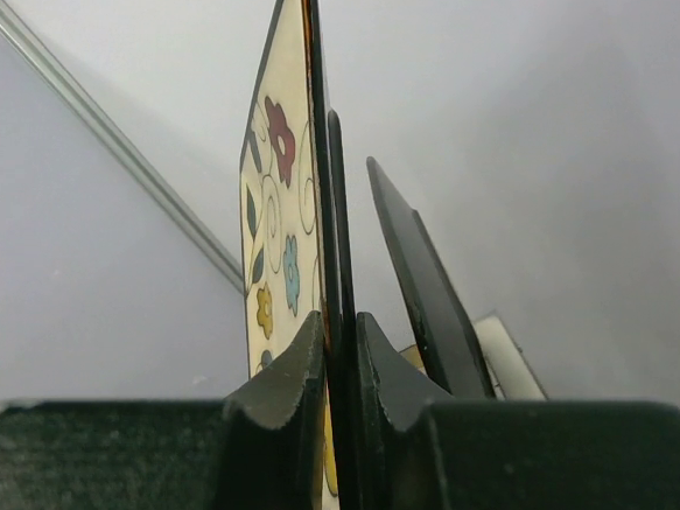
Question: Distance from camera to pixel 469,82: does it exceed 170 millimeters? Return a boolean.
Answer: True

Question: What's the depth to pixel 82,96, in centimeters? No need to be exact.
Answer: About 74 centimeters.

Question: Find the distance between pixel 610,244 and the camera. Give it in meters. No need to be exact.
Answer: About 0.40 meters.

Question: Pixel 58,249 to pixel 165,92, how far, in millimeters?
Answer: About 321 millimeters.

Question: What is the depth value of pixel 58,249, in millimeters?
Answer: About 734 millimeters.

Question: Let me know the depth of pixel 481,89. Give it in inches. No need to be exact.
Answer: About 15 inches.

